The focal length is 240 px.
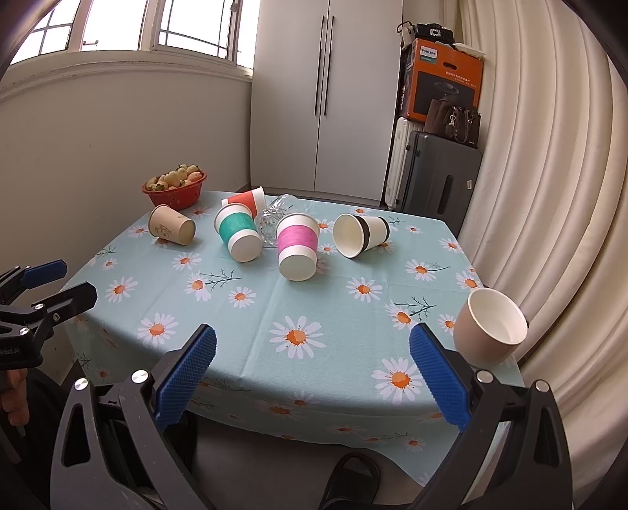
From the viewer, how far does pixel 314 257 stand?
345 millimetres

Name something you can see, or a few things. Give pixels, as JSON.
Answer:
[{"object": "beige cup", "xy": [491, 328]}, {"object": "dark band", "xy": [366, 230]}]

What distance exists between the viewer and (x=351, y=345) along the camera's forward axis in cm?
27.5

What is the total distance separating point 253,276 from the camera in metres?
0.37

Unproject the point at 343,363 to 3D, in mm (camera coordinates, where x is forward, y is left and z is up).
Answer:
(253, -36, -116)

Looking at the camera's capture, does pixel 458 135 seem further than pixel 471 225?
No

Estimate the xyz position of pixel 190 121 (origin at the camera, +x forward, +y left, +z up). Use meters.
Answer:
(0.919, 0.583, 0.675)

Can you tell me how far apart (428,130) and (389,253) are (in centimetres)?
101.9

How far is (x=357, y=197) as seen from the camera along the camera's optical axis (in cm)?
171.6

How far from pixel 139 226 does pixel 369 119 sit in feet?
4.86

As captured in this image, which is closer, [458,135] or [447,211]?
[458,135]

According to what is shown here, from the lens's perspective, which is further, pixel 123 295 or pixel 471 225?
pixel 471 225

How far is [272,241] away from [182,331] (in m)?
0.23

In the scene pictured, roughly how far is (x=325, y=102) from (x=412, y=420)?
1.68 m

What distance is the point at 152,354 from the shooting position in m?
0.24

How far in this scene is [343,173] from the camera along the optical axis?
5.348ft

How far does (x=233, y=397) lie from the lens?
0.842 ft

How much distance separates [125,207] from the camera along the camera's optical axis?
26.81 inches
